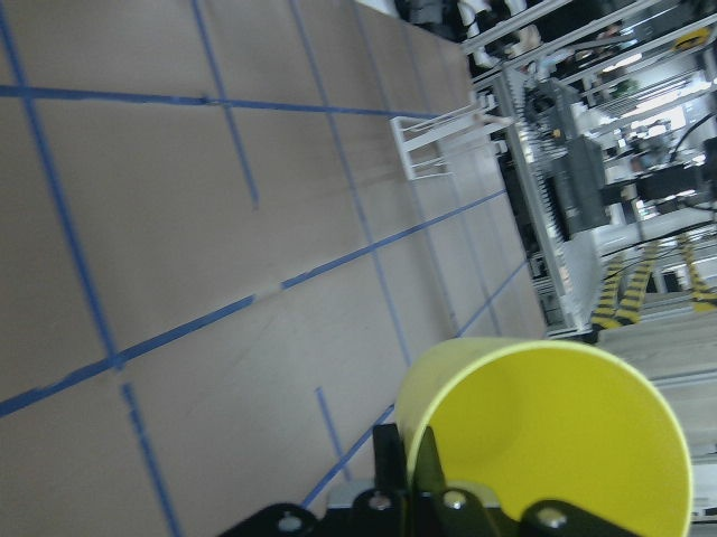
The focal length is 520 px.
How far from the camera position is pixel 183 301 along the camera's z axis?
1.718 feet

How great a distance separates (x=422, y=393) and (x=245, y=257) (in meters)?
0.488

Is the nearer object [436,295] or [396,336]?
[396,336]

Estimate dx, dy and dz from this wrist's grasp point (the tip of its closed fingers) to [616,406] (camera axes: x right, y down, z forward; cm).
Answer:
(6.8, -1.5, 0.2)

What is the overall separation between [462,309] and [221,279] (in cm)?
68.1

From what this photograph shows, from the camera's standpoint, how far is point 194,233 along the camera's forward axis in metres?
0.557

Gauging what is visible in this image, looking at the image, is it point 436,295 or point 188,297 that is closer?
point 188,297

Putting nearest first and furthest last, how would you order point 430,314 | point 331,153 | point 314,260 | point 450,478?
point 450,478
point 314,260
point 331,153
point 430,314

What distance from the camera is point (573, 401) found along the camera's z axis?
176 mm

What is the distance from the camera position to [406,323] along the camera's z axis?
907mm

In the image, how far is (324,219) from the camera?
77.4 cm

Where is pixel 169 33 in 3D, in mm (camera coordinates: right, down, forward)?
(-223, -276, 602)

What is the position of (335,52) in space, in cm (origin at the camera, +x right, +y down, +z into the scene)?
(-4.7, -39.5, 93.7)

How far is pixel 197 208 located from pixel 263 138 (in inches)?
6.97

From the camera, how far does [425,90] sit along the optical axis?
1294mm

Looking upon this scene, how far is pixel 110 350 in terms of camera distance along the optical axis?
44.6 centimetres

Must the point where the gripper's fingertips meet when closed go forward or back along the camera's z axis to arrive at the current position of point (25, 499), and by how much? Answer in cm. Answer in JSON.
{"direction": "forward", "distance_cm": 20.5}

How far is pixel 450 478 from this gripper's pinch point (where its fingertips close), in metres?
0.046

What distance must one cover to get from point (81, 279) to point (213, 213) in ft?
0.586

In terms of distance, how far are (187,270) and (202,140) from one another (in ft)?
0.535

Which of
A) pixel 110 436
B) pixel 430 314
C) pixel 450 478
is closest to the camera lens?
pixel 450 478

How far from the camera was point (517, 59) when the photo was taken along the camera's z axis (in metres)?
2.146

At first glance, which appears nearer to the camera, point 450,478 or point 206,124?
point 450,478

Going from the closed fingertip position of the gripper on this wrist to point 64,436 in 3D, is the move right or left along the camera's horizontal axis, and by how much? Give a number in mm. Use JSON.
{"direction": "left", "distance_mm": 241}

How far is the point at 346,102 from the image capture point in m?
0.927

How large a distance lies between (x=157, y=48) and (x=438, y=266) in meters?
0.684

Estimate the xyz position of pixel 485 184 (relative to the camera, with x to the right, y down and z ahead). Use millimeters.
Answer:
(364, -254, 1524)
